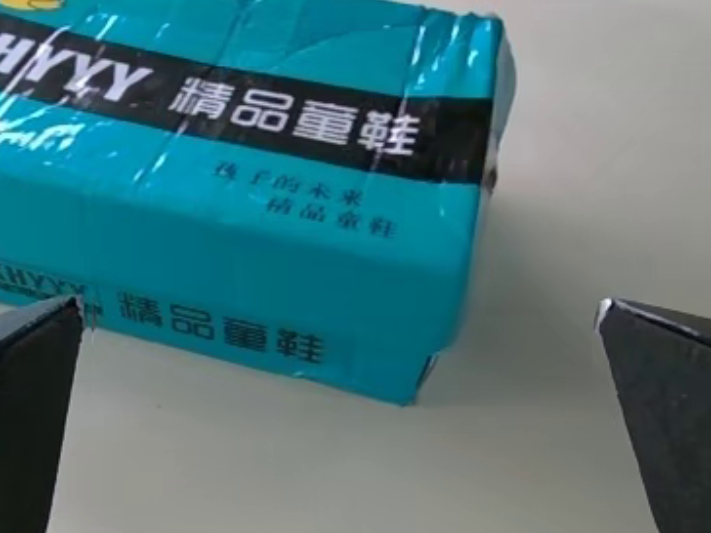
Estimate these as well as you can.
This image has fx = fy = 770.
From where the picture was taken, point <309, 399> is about 29 centimetres away.
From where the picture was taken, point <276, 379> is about 30 centimetres away.
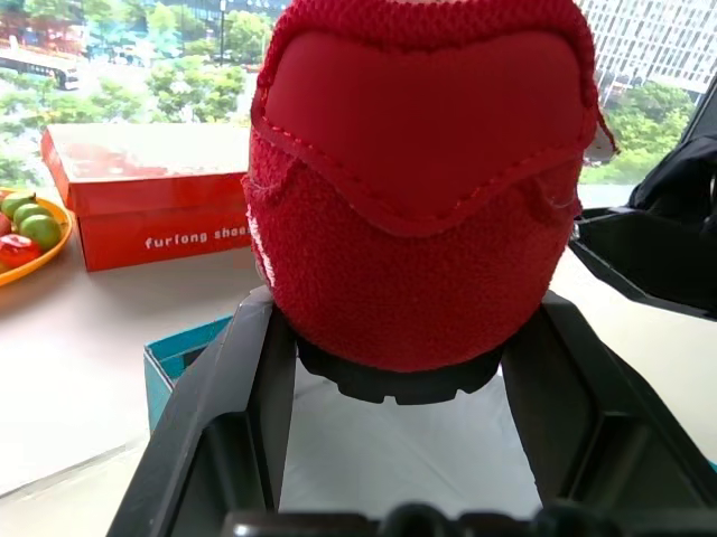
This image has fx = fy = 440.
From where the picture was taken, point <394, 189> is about 6 centimetres away.
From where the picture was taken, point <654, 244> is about 14 centimetres away.
